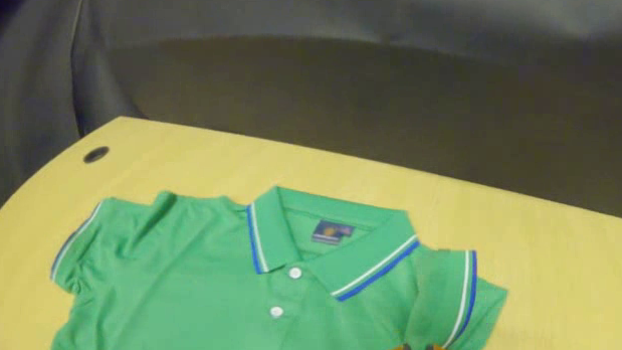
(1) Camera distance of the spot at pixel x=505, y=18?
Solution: 23 centimeters
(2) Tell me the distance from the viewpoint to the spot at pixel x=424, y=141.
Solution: 37 centimeters
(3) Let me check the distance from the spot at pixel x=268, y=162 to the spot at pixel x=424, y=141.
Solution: 21 centimeters
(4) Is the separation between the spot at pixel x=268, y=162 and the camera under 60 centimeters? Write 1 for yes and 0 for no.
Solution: 1
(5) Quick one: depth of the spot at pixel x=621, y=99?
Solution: 20 centimeters
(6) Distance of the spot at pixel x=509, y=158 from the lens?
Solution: 32 centimeters
